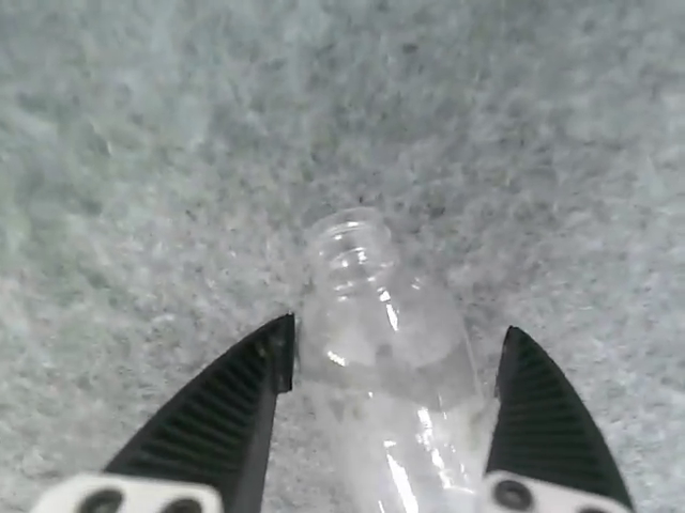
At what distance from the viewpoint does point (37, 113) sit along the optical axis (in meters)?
0.118

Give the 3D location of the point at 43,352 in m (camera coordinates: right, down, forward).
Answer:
(-0.093, 0.029, 0.146)

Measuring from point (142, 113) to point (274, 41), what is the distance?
0.120 feet

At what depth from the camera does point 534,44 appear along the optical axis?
0.110 meters

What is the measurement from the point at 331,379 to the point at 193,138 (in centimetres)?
7.6

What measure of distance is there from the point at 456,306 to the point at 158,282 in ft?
0.275

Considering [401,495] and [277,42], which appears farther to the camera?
[401,495]

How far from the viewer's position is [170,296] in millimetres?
138

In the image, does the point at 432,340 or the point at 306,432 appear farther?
the point at 306,432

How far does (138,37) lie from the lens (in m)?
0.110

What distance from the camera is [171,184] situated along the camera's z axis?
0.408ft

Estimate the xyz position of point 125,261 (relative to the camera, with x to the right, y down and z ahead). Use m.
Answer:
(-0.063, 0.001, 0.133)

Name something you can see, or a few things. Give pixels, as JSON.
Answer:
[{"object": "clear bottle", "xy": [375, 322]}]

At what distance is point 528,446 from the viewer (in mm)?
86

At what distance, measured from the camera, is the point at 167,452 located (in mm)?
82

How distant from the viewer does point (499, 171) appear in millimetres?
122

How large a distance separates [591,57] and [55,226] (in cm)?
14.1

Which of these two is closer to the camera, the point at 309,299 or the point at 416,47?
the point at 416,47
